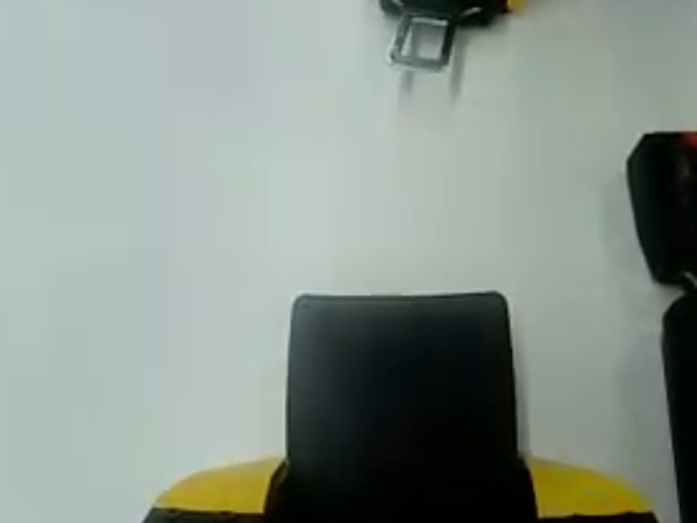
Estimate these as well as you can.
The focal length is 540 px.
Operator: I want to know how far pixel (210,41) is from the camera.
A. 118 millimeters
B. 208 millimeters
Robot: B.
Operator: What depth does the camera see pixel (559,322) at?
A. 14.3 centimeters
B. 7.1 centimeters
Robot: A.
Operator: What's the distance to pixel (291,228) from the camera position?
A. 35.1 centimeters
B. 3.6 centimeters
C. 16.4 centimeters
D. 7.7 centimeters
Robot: C.
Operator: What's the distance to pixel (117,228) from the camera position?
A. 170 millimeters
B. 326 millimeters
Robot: A.
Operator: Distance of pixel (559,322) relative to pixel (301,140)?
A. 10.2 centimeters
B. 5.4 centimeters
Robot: A.
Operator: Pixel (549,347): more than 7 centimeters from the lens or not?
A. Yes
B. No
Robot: A.
